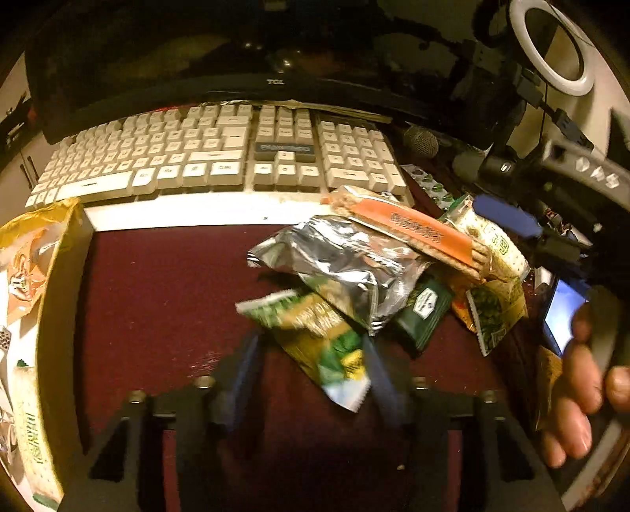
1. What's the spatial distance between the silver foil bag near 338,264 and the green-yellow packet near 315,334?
0.035 m.
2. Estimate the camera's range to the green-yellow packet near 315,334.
0.110 m.
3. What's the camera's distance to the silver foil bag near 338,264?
0.115 m.
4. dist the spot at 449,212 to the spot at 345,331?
0.155 m.
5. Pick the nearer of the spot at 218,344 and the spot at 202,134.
The spot at 218,344.
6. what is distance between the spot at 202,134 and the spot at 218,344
0.194 m.
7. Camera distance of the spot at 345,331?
0.112 m.
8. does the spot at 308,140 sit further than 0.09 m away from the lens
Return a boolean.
True
